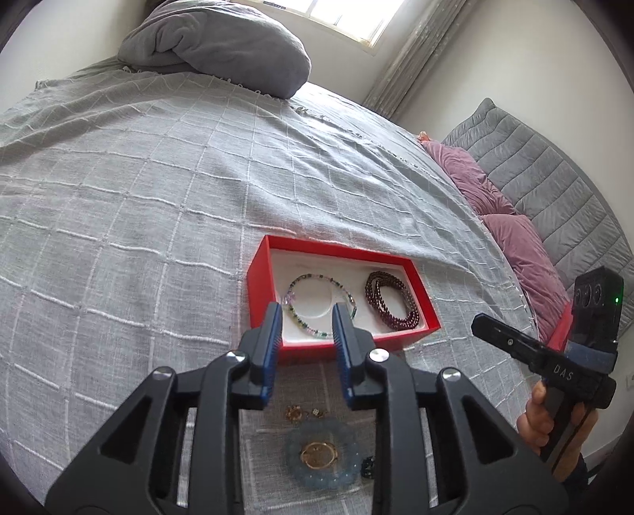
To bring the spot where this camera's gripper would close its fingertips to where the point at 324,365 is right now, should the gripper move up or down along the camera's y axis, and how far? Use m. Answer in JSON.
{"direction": "down", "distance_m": 0.068}

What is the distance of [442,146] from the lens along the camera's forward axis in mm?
1245

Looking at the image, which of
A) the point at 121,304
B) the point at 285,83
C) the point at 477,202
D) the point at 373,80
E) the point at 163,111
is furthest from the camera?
the point at 373,80

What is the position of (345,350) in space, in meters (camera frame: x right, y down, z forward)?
(0.014, 0.037, 0.082)

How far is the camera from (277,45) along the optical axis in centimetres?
52.3

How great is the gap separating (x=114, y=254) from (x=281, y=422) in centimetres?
20.1

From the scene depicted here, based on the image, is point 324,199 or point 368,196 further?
point 368,196

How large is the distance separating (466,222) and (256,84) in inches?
31.22

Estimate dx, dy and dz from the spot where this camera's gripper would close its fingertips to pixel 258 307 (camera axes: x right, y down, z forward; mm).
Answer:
(-37, 10, 53)

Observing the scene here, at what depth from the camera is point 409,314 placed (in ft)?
0.763

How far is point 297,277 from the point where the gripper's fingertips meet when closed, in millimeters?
71

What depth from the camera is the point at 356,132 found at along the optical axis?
732mm

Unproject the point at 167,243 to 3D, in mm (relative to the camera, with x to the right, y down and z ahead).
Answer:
(-132, -6, 205)

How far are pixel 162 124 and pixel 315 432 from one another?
0.458m

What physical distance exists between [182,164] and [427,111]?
243.8cm

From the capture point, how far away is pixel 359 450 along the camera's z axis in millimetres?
155

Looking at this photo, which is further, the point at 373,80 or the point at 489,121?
the point at 373,80

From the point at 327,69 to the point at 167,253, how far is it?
2337 millimetres

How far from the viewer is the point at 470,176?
108.1 cm

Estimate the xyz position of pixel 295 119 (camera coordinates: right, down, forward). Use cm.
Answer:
(-2.8, -33.8, 57.1)

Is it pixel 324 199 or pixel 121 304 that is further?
pixel 324 199

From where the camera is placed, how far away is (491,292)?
1.544 feet

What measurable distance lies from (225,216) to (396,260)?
0.199 meters

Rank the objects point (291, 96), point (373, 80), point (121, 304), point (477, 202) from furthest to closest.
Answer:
1. point (373, 80)
2. point (477, 202)
3. point (291, 96)
4. point (121, 304)

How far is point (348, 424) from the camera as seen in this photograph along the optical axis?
6.68 inches

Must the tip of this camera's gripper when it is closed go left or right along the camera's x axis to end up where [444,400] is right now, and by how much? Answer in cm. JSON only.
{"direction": "right", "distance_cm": 4.1}

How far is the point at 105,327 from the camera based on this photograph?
0.132m
